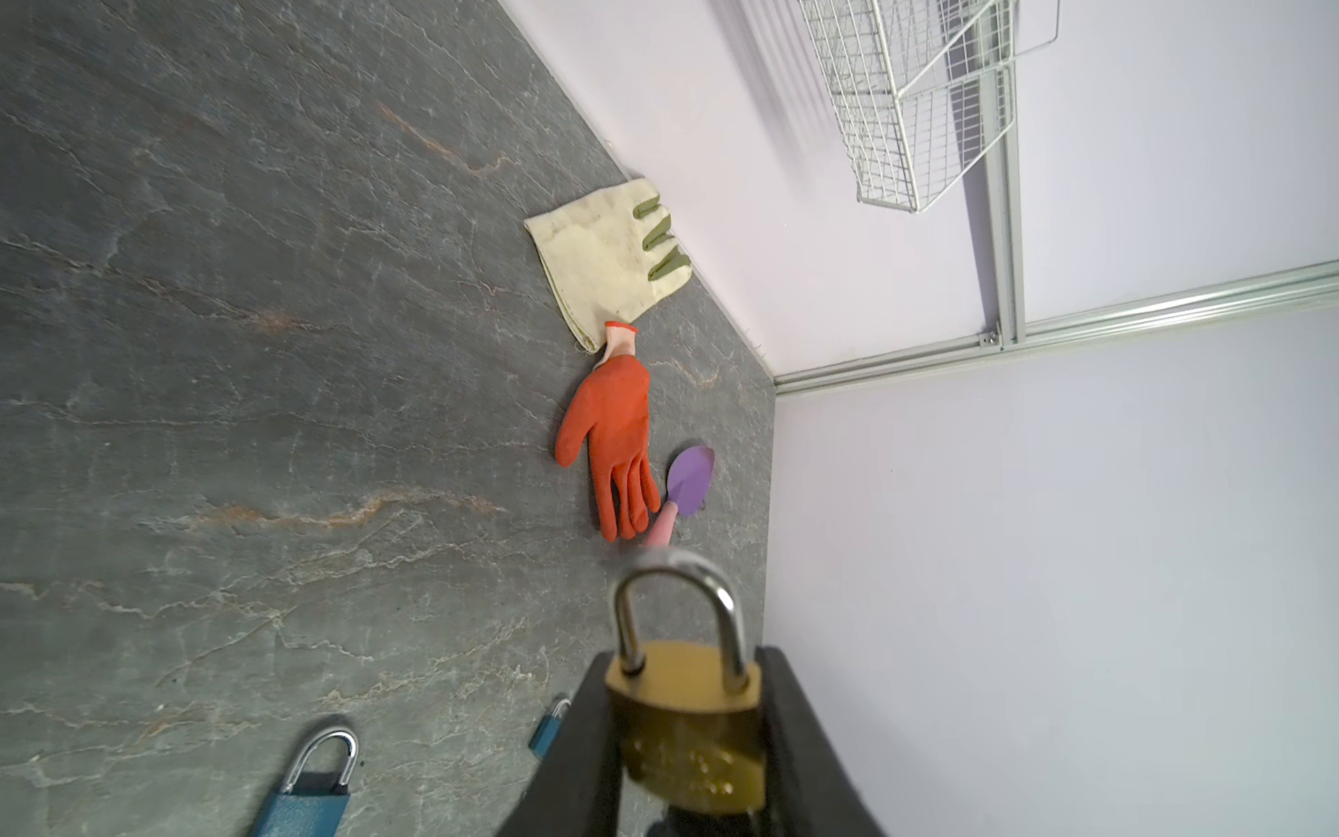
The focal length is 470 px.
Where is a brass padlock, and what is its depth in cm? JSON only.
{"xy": [685, 690], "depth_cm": 7.6}
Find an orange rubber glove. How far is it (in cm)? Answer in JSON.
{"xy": [607, 413], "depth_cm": 45.8}
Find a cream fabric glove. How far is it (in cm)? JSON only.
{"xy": [616, 263], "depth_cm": 51.9}
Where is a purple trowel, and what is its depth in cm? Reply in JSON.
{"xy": [690, 469], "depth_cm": 59.0}
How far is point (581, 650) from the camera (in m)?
0.417
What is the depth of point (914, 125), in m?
0.508
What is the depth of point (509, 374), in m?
0.393
